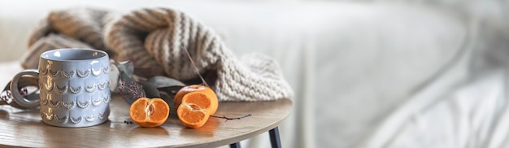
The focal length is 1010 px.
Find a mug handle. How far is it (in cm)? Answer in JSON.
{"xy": [17, 91], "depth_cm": 128.2}
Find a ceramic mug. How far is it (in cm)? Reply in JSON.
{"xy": [70, 87], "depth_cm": 121.7}
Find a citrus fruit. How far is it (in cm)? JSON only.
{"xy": [197, 89], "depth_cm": 128.5}
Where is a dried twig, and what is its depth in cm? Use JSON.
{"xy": [194, 67], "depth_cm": 138.0}
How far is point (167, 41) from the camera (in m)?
1.401
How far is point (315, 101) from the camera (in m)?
1.903
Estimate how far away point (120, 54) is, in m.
1.444
